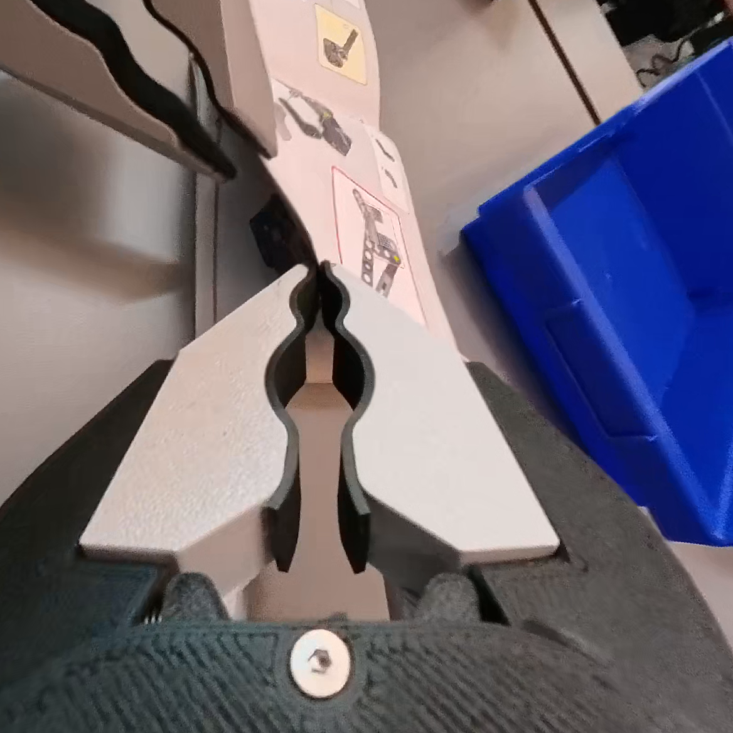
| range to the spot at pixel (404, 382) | 9.2cm |
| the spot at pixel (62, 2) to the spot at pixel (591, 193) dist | 38.8cm |
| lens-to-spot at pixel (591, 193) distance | 39.8cm |
